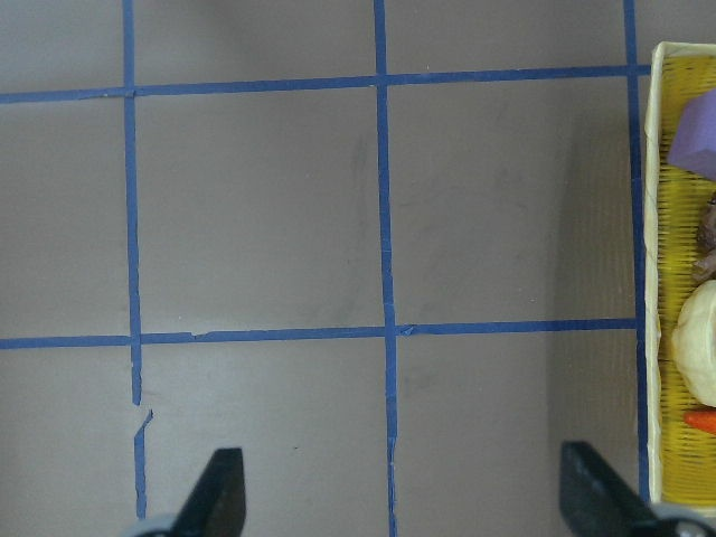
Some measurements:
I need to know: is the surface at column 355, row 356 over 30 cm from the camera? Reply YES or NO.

YES

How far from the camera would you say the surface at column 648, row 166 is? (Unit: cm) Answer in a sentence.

The z-distance from the camera to the surface at column 648, row 166 is 43.0 cm.

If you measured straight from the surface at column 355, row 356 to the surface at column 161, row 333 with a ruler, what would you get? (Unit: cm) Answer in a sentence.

The distance from the surface at column 355, row 356 to the surface at column 161, row 333 is 18.6 cm.

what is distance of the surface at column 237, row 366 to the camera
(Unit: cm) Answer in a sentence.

From the lens, the surface at column 237, row 366 is about 49.6 cm away.

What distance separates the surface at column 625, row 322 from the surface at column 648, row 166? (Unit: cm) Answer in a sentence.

The distance separating the surface at column 625, row 322 and the surface at column 648, row 166 is roughly 14.9 cm.

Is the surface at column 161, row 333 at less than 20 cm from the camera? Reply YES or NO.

NO

